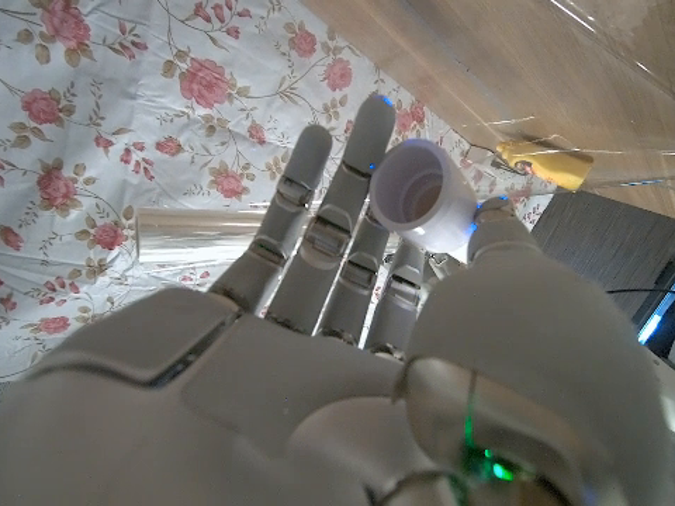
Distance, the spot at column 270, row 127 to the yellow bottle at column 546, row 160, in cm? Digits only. 59.4
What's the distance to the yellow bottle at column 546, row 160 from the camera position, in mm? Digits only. 633
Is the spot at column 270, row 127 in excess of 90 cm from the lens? no
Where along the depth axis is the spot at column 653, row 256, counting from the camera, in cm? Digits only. 153.8
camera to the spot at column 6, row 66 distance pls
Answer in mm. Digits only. 523
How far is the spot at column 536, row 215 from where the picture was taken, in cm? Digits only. 120.5
